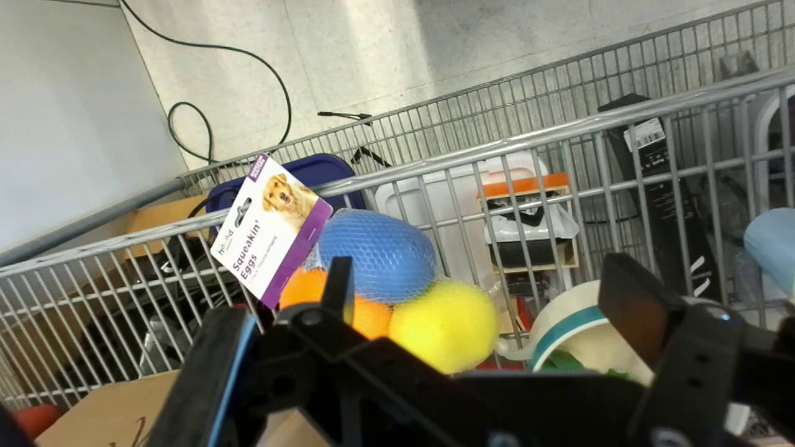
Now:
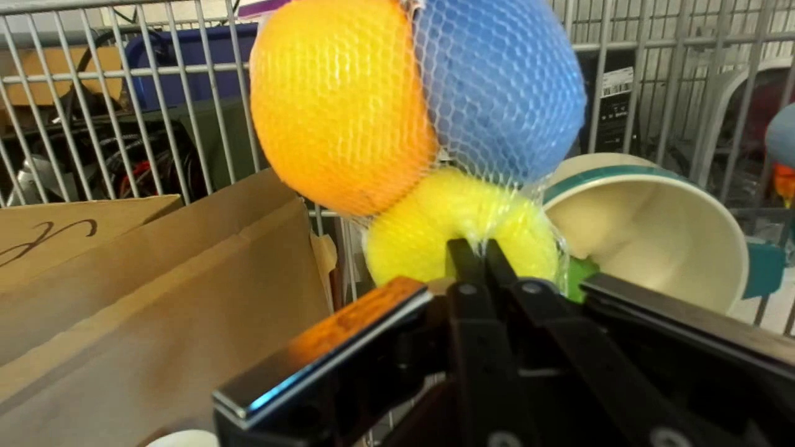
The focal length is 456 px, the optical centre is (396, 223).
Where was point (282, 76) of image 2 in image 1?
hidden
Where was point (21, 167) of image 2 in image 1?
[146, 331]
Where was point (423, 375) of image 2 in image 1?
on the gripper
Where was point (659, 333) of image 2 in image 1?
on the gripper
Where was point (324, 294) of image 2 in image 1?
hidden
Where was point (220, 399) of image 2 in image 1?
on the gripper
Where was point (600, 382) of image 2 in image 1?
on the gripper
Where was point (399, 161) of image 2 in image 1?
hidden
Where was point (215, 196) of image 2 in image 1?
hidden
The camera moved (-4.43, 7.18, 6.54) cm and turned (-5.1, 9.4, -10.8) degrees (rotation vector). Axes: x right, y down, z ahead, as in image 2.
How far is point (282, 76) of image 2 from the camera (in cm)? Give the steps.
Match in image 1: hidden, so can't triangulate
Depth by eye: about 15.5 cm
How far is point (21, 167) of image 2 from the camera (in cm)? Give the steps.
Match in image 1: (146, 331)
Lens distortion: small
Without the rotation = (146, 331) rotated by (5.1, -9.4, 10.8) degrees = (28, 238)
Disparity in y = 238 - 167 = 71 px
Pixels from centre = 238 - 223 = 15 px
Depth = (focal length * move down - pixels from centre * move ahead) / disparity = (456 * 7.18 - 15 * 6.54) / 71 = (3274.08 - 98.1) / 71 = 3175.98 / 71 = 44.7 cm
